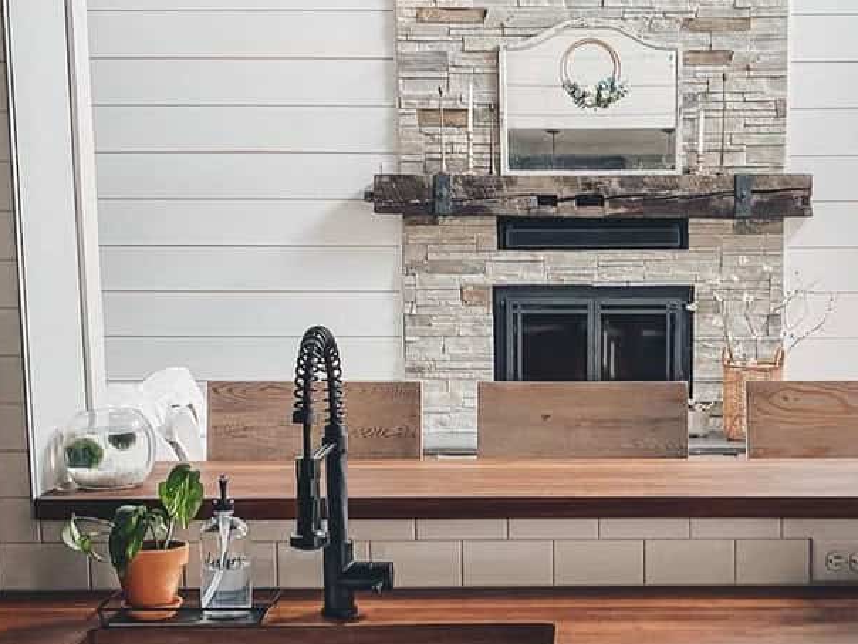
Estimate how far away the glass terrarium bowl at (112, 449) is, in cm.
192.2
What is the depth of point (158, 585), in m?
1.79
